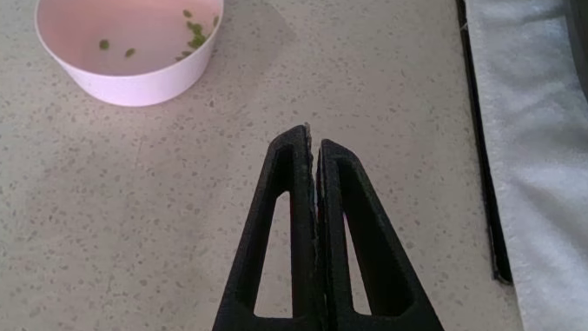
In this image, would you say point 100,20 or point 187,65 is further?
point 100,20

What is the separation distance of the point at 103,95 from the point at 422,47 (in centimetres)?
22.0

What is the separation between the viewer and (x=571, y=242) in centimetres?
33.0

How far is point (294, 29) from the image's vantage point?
0.41 meters

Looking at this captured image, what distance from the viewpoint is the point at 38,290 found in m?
0.30

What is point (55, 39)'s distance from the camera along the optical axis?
0.36 m

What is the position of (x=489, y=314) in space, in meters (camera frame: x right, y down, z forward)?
(0.104, 0.079, 0.308)

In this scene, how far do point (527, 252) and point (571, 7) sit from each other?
0.446ft

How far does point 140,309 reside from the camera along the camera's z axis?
0.30 m

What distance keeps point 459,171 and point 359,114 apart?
0.07 metres

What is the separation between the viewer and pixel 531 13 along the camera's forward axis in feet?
1.37

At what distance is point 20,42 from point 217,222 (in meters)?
0.20

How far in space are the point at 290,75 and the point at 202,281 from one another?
0.15 meters

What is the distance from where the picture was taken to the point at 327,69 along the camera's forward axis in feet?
1.28

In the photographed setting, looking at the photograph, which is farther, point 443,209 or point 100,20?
point 100,20

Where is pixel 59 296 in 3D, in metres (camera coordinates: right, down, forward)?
(-0.129, 0.072, 0.300)

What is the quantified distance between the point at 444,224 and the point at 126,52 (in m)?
0.24

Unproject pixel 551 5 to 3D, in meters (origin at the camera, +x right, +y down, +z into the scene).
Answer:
(0.185, -0.115, 0.422)

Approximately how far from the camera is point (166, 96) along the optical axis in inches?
14.32

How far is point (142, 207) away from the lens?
330 millimetres
